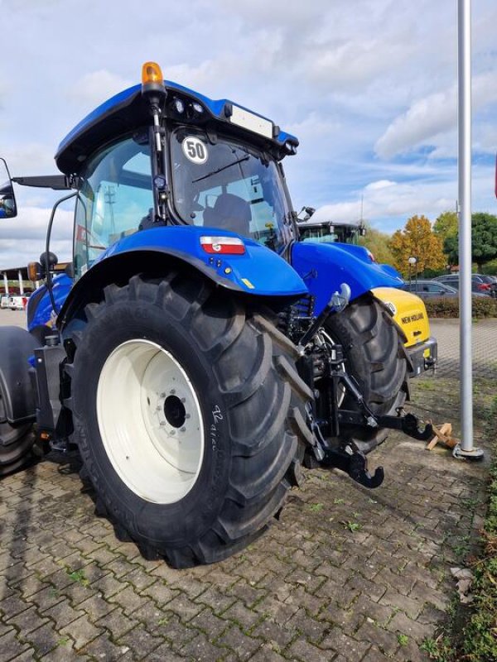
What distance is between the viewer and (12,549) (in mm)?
2633

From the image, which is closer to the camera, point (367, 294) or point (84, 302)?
point (84, 302)

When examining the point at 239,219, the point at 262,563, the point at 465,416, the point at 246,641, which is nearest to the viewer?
the point at 246,641

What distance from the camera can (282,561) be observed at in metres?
2.46

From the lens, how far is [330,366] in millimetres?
2885

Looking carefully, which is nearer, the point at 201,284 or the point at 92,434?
the point at 201,284

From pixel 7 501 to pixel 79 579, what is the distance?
3.94 feet

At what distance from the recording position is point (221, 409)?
2.04 meters

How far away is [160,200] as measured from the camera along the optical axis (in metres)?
2.61

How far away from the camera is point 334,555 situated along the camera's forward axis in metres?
2.50

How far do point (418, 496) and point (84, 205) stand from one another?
3080mm

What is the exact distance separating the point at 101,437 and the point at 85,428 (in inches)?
5.2

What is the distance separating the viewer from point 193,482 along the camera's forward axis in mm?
2289

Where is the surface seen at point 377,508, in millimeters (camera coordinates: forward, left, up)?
(3008, -826, -1139)

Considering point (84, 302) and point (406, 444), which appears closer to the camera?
point (84, 302)

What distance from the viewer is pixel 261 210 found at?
10.7ft

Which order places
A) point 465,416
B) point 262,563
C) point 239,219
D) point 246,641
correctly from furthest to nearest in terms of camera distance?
point 465,416
point 239,219
point 262,563
point 246,641

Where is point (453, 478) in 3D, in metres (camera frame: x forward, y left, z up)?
(3.48, -1.52, -1.10)

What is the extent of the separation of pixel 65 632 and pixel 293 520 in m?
1.35

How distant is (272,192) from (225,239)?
1.41 m

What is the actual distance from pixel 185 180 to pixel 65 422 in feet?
5.63

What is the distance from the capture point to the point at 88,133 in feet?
9.71

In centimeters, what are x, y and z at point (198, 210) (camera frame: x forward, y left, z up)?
(279, 30, 72)
